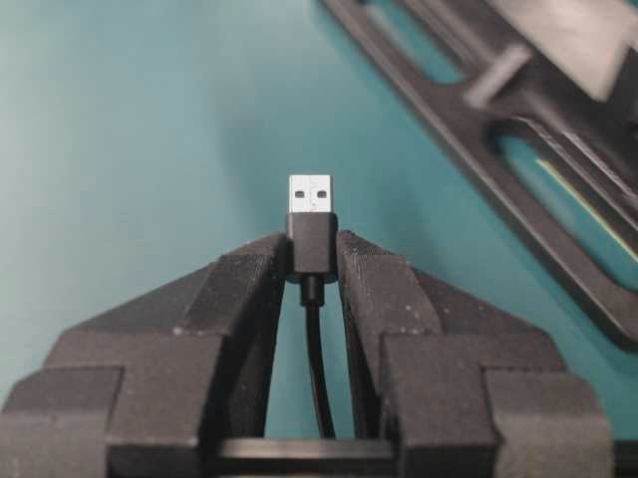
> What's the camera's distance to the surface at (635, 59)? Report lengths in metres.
Close to 0.178 m.
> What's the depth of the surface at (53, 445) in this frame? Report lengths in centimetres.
Close to 6.9 cm.
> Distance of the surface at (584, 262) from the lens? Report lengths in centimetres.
19.9 cm from the camera.
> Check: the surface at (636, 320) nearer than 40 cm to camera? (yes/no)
yes
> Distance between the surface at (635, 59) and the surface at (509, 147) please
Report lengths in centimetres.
Looks like 6.0 cm.
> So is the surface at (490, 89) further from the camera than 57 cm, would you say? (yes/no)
no
